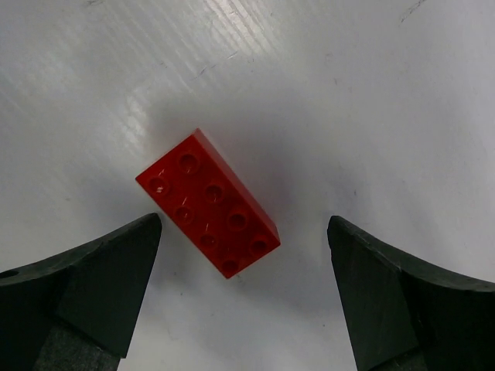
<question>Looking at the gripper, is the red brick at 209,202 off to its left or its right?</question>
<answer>left</answer>
